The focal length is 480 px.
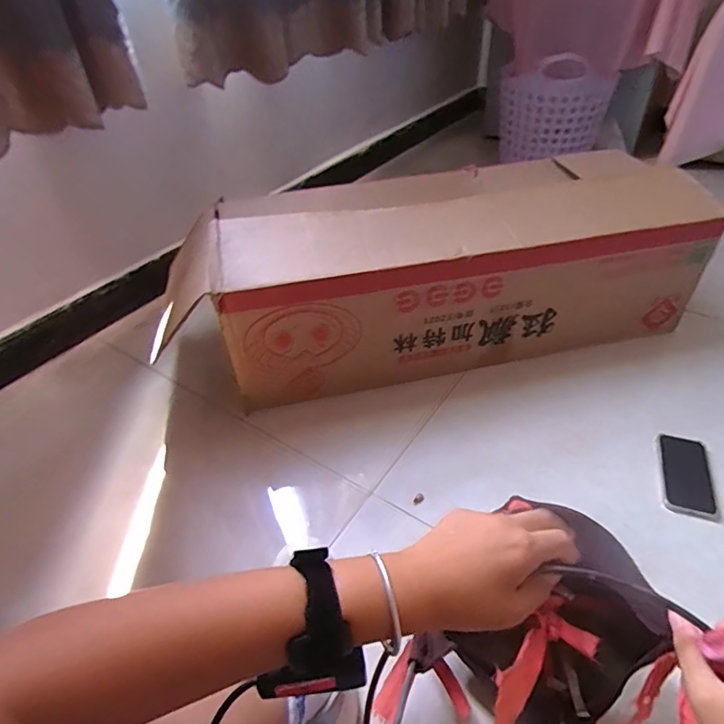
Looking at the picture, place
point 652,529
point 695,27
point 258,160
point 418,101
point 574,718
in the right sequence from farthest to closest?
point 418,101
point 695,27
point 258,160
point 652,529
point 574,718

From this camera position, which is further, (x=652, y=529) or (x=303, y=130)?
(x=303, y=130)

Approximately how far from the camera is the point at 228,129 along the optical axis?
1.198 m

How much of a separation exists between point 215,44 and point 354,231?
1.855 feet

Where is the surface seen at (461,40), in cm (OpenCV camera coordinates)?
(39.3, -126.0, 192.2)

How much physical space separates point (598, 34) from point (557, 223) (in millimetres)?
1289

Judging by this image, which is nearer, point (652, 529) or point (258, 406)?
point (652, 529)

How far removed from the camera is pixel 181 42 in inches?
38.34

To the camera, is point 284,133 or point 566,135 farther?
point 566,135

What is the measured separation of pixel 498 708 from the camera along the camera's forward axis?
1.493 feet

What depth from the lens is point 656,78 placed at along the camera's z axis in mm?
1615

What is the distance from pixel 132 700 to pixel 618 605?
48.7 cm

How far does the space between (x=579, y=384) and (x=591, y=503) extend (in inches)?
10.88

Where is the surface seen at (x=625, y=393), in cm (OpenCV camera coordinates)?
(50.8, 6.1, 92.0)

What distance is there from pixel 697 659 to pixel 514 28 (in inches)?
75.02

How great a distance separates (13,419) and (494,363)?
98.5 centimetres

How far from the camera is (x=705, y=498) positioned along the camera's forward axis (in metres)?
0.754

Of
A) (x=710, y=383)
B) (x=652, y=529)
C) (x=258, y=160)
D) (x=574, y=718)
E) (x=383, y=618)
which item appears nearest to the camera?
(x=383, y=618)

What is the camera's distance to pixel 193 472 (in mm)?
859

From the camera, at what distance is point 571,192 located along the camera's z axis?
37.28 inches

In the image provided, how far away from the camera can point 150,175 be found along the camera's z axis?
1.114 metres

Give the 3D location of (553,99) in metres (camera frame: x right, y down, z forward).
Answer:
(0.602, -0.822, 1.526)

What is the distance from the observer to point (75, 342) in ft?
3.786
